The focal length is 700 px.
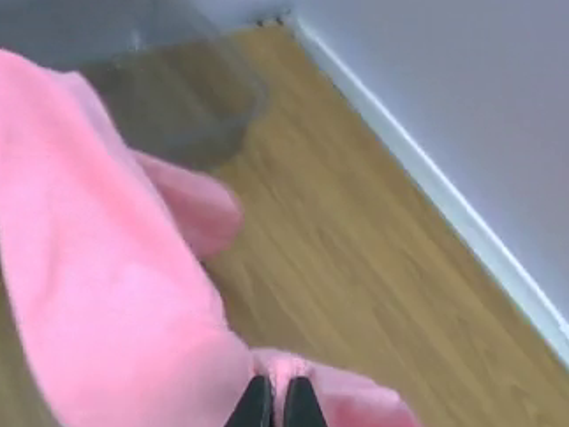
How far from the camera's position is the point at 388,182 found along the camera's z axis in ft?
2.588

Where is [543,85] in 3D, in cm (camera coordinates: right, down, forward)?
(25.0, -12.2, 68.2)

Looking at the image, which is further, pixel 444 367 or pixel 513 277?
pixel 513 277

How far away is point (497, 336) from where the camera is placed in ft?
2.213

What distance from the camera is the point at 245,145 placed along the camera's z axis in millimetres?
797

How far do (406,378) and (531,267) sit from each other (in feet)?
0.728

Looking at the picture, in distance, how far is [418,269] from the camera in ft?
2.346

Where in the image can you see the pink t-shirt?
(103, 316)

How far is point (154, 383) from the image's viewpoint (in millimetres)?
218

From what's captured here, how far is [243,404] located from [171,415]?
0.101 meters

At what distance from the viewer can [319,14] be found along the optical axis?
992 millimetres

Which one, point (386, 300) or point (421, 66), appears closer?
point (386, 300)

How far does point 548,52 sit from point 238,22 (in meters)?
0.484

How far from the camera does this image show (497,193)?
775mm

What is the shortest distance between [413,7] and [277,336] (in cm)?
41.9

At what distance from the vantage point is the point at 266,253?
0.703m

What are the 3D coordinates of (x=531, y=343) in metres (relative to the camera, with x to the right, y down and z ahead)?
(0.245, 0.128, 0.673)
